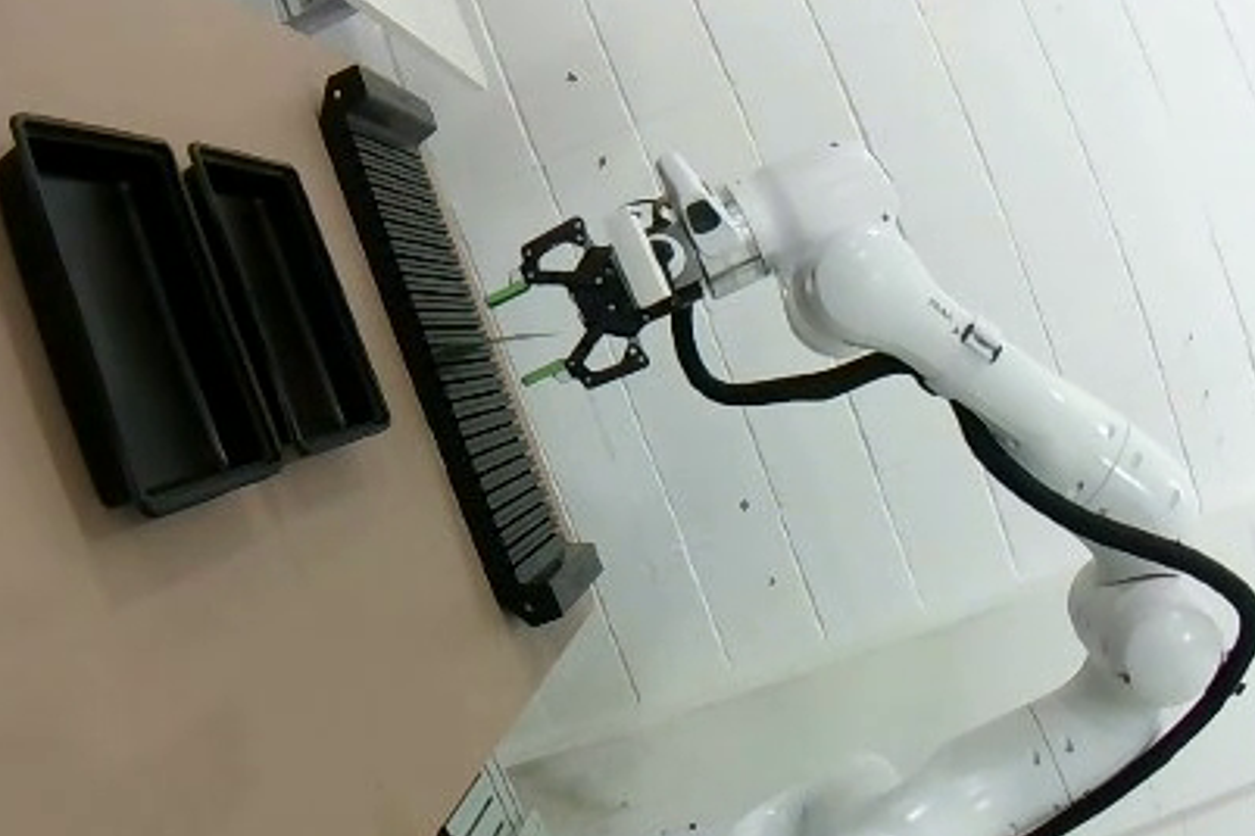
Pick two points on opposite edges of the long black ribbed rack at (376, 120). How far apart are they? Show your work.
Physical size ≈ 47.2 cm
Opposite edges: (355, 70), (560, 616)
Size in the image = √((560 − 355)² + (616 − 70)²) = 583 px
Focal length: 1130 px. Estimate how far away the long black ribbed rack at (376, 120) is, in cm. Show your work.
Depth = focal length × physical size ÷ size in the image = 1130 × 47.2 ÷ 583 = 91.5 cm
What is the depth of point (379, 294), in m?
0.854
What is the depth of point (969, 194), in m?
1.919
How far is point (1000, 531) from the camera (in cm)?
199.0
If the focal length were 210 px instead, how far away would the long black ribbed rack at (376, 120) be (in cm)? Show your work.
Depth = focal length × physical size ÷ size in the image = 210 × 47.2 ÷ 583 = 17.0 cm
